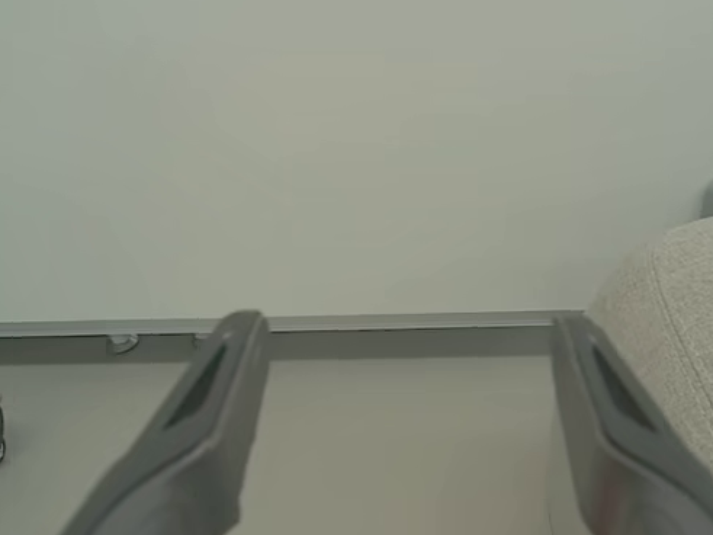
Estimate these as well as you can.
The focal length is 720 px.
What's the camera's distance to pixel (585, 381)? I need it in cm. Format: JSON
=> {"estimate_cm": 9.2}
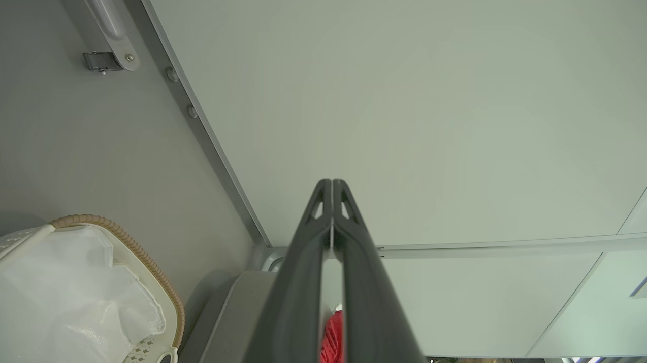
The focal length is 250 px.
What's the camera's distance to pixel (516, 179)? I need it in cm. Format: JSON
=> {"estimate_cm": 63.0}
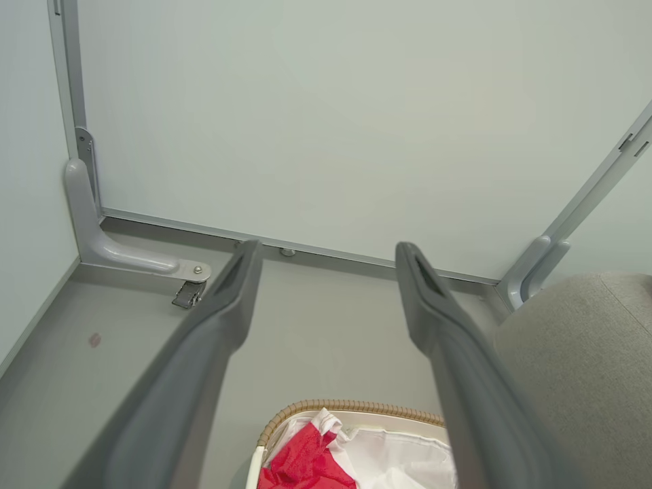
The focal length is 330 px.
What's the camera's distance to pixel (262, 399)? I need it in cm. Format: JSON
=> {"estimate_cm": 54.5}
